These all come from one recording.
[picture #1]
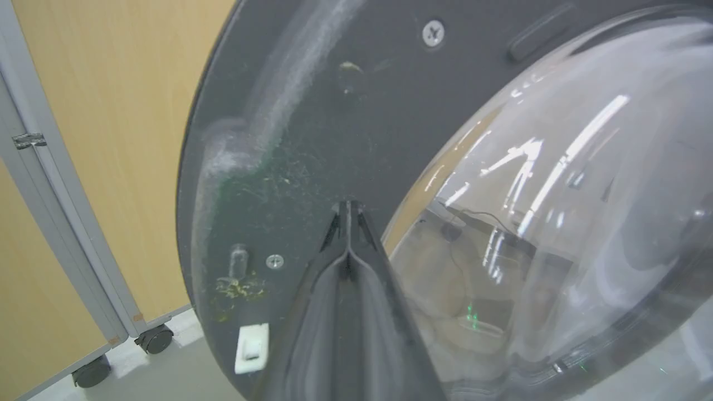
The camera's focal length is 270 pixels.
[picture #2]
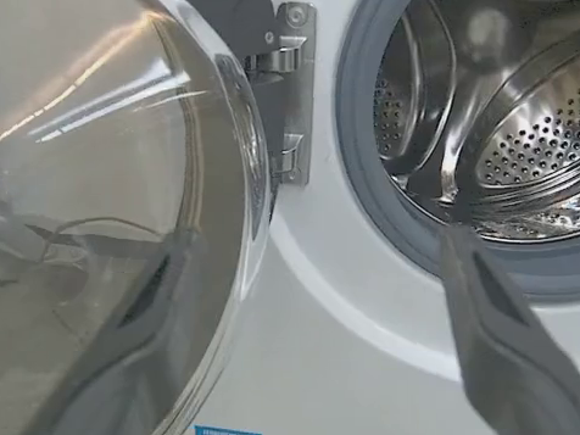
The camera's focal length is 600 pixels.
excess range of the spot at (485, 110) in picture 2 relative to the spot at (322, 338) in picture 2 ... 0.277 metres.
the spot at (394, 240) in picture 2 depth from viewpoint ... 0.491 metres.
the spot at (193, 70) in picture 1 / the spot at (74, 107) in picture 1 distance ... 0.184 metres.
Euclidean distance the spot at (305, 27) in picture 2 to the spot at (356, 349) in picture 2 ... 0.273 metres.
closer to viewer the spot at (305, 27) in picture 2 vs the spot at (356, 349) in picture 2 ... The spot at (305, 27) in picture 2.
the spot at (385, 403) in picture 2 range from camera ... 0.541 metres.
